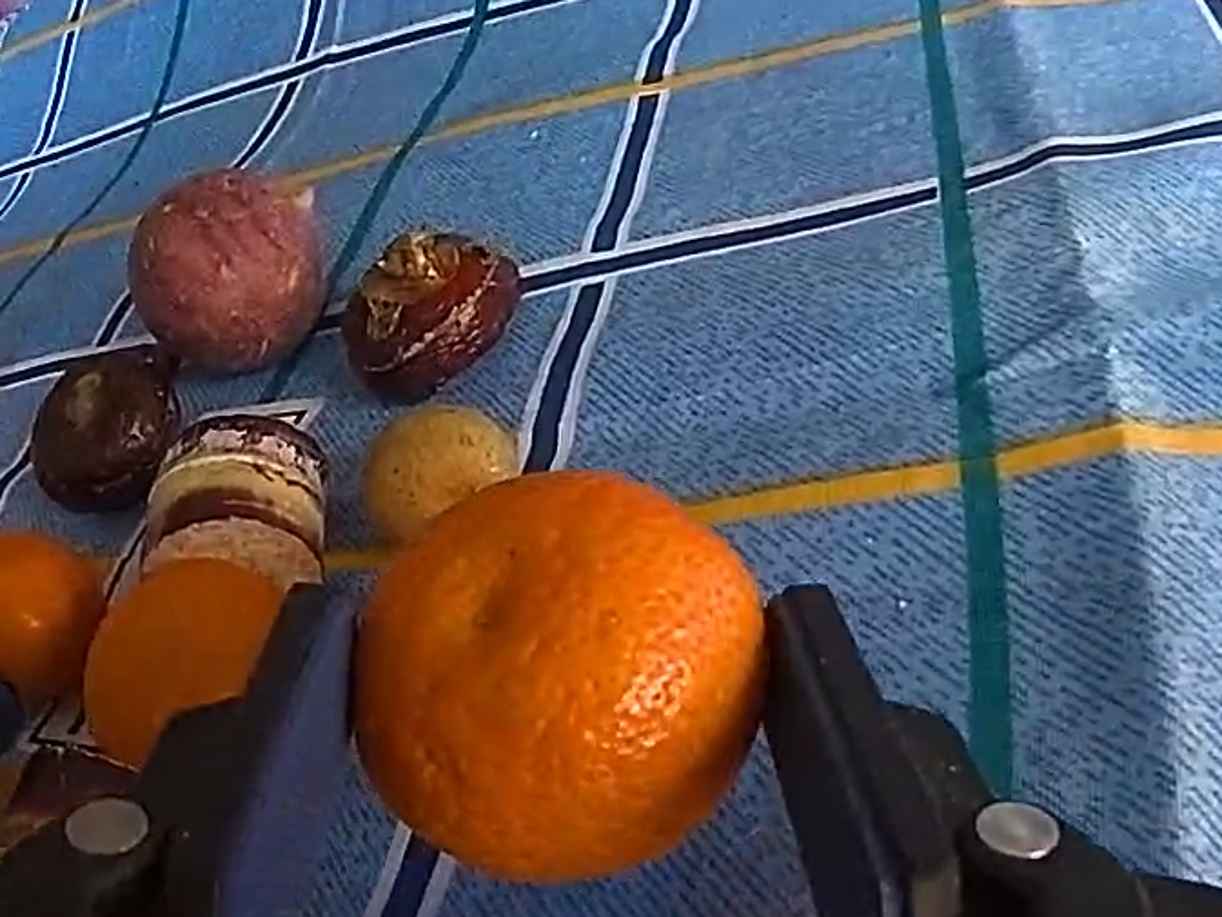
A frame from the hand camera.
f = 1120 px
Query: Tell me the width of the biggest orange @ (561, 643) in the real world. [mm]
Result: 41 mm.
Query: What is the depth value of the biggest orange @ (561, 643)? [mm]
Result: 103 mm.
